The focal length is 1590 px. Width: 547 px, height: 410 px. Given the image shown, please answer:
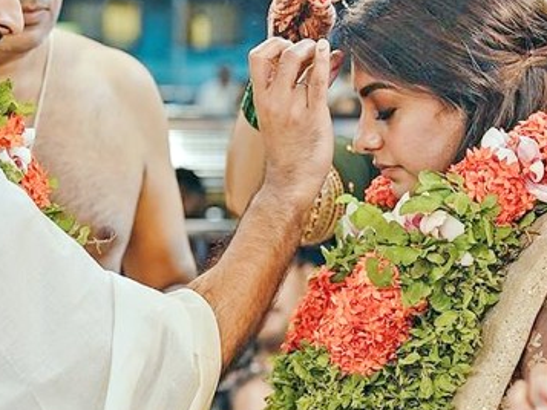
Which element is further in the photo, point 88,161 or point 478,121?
point 88,161

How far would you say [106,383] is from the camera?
2.23m

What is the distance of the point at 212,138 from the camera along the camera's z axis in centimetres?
826

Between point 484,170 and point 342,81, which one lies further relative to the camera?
point 342,81

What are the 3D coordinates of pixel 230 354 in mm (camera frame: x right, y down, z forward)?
(-65, 226, 2387)

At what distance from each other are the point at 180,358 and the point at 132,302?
107 millimetres

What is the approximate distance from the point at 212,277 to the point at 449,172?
402mm

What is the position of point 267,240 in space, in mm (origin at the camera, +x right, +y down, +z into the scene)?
(-10, 57, 2498)

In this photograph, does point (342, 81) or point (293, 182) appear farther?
point (342, 81)

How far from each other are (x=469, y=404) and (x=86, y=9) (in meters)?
12.5

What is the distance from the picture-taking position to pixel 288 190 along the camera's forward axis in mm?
2550

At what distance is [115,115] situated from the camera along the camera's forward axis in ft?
10.8

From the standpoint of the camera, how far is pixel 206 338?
2.33 meters

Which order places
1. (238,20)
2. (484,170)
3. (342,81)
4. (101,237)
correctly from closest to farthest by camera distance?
(484,170), (101,237), (342,81), (238,20)

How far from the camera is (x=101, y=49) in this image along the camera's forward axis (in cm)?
338

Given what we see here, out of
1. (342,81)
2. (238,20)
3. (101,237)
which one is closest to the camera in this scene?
(101,237)

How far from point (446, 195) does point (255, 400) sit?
167 cm

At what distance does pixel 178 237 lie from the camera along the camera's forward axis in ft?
10.8

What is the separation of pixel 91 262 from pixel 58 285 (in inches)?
2.9

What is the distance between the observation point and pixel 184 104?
45.1ft

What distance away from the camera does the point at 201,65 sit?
49.5 feet

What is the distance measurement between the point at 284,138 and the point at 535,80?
15.9 inches

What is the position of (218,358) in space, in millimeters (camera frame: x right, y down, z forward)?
(-81, 228, 2337)
